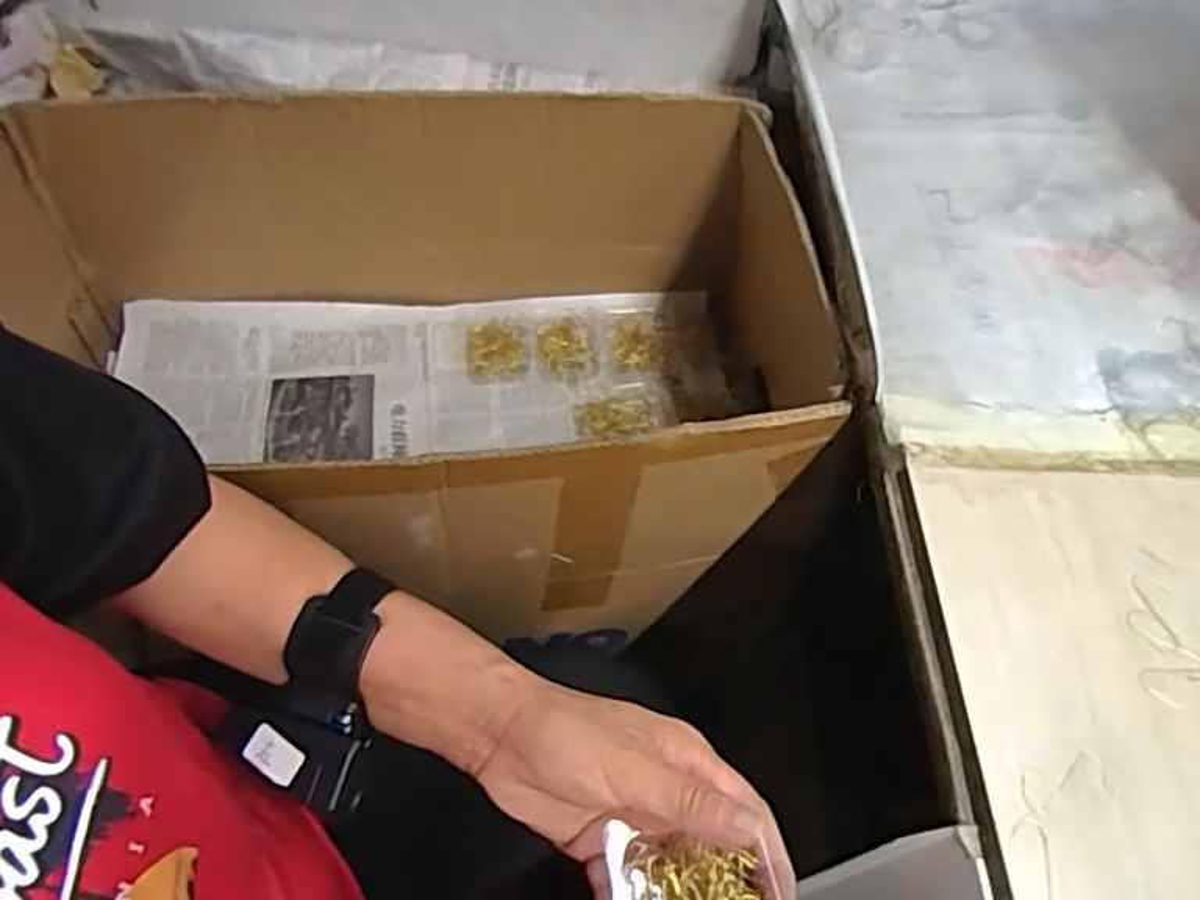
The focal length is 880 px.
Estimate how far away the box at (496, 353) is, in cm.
83.9
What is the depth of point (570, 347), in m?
0.82
